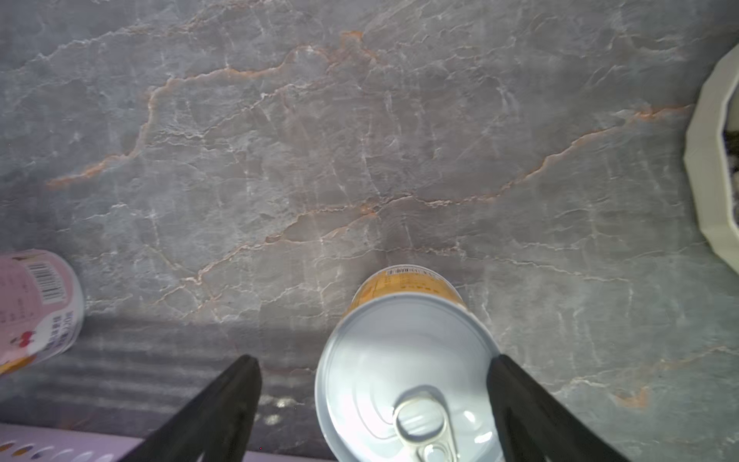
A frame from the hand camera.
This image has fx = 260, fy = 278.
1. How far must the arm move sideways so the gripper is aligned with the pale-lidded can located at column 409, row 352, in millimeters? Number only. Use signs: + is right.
+13
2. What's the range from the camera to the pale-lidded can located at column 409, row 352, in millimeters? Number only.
93
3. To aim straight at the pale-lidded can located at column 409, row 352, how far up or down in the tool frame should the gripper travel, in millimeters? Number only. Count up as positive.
+8
